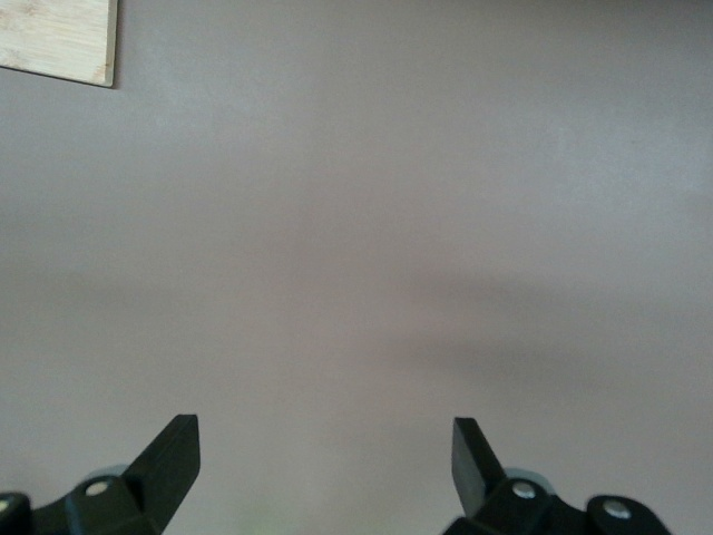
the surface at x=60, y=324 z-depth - 56.2 cm
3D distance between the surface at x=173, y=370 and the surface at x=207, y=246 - 17.9 cm
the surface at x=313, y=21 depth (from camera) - 48.5 cm
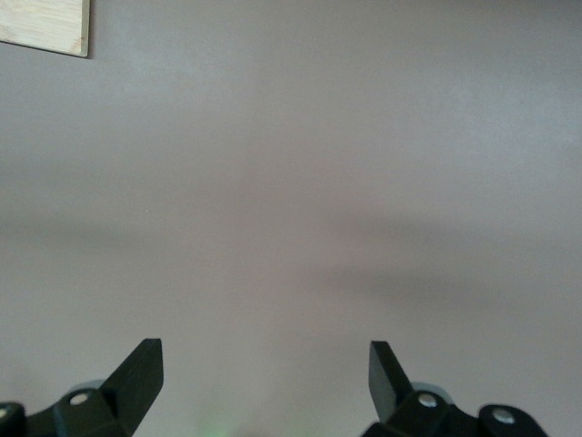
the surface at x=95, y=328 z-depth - 59.2 cm
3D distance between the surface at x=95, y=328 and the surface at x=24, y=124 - 33.9 cm
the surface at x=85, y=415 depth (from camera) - 9.7 cm
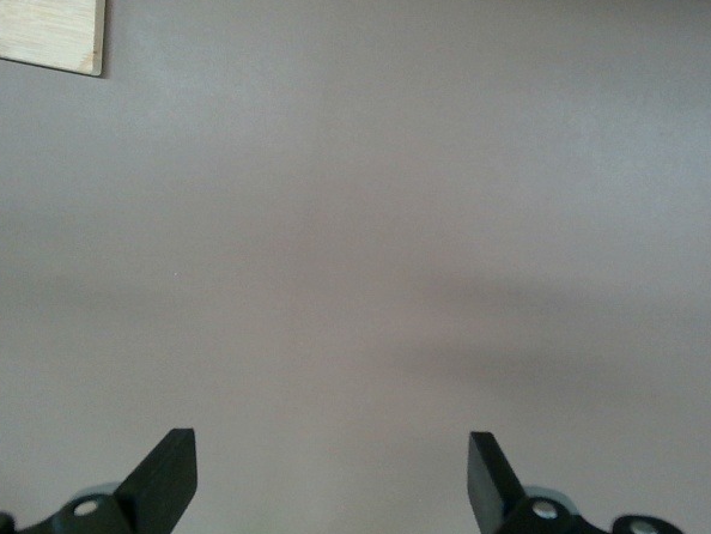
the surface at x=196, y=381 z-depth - 58.3 cm
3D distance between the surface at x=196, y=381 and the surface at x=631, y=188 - 57.0 cm
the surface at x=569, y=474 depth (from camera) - 60.3 cm
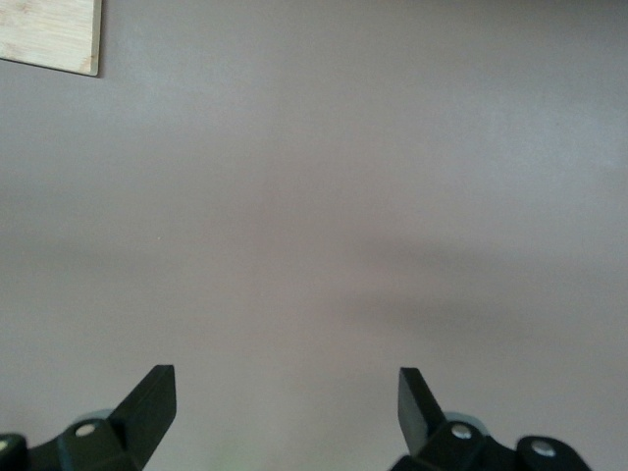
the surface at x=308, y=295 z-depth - 57.0 cm
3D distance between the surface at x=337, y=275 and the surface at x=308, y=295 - 5.3 cm
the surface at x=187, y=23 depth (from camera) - 48.4 cm
